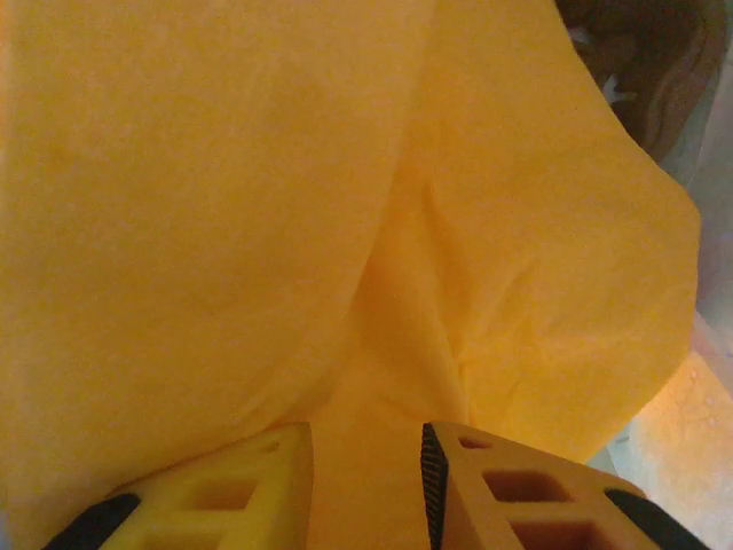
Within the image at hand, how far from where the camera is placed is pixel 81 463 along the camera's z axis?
63mm

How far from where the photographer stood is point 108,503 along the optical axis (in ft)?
0.201

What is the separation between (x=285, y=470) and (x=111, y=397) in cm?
2.8

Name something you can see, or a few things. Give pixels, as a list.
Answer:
- yellow napkin (286, 195)

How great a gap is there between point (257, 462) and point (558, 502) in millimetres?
45

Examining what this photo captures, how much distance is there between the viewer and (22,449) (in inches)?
2.25

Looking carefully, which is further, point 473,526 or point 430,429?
point 430,429

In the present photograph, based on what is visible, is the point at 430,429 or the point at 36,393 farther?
the point at 430,429

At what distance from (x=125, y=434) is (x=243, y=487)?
1.9 centimetres

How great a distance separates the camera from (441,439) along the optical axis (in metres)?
0.080

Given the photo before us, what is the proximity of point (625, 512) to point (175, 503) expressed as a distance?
0.197ft

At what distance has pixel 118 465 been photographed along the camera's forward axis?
0.067 metres

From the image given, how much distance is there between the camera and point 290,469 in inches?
2.81

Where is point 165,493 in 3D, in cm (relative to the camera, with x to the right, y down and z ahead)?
(-2.8, 3.1, 6.4)

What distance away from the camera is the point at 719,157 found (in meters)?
0.215

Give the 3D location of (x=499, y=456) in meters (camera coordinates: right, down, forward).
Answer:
(0.023, 0.029, 0.073)

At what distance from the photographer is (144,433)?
2.71 inches
